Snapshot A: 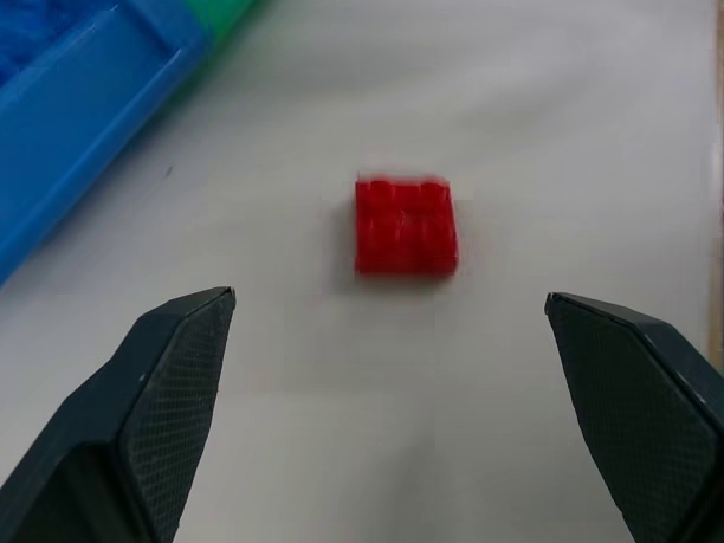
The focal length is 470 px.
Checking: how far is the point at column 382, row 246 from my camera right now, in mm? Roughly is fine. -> Roughly 143 mm from the viewpoint.
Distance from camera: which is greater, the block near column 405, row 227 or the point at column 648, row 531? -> The block near column 405, row 227 is the more distant one.
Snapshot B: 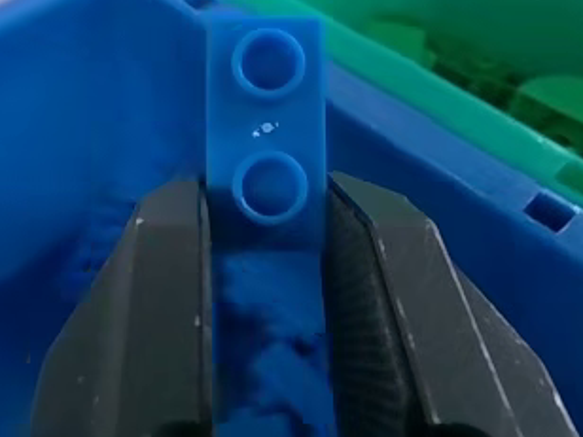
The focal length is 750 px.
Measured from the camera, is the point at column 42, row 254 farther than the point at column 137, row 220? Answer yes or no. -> Yes.
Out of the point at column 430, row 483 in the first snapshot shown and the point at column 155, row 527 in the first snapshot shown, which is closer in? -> That would be the point at column 155, row 527 in the first snapshot shown.
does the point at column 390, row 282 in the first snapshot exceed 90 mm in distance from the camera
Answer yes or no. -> Yes.
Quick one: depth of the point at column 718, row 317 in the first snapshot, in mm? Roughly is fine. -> Close to 146 mm.
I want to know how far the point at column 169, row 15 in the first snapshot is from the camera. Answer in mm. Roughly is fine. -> Somewhere near 144 mm.
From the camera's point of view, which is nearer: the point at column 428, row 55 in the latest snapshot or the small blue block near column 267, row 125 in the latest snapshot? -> The closer one is the small blue block near column 267, row 125 in the latest snapshot.
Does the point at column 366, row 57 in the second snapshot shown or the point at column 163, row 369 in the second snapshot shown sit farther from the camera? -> the point at column 366, row 57 in the second snapshot shown
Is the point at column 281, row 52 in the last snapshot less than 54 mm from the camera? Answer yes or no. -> No.
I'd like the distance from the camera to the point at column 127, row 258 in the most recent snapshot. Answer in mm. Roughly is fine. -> Looks like 73 mm.
